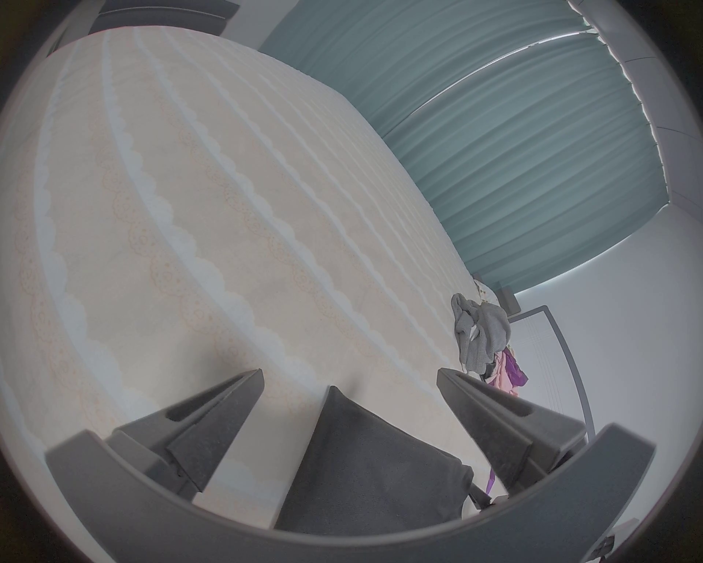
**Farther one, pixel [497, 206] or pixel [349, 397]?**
Pixel [497, 206] is the farther one.

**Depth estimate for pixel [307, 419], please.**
Looks like 108 millimeters.

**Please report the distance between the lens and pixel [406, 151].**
Roughly 1178 millimeters.

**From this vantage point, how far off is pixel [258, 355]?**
Estimated at 105 millimeters.

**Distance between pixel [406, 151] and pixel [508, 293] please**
~1431 millimeters

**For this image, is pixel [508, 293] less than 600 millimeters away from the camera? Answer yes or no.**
No

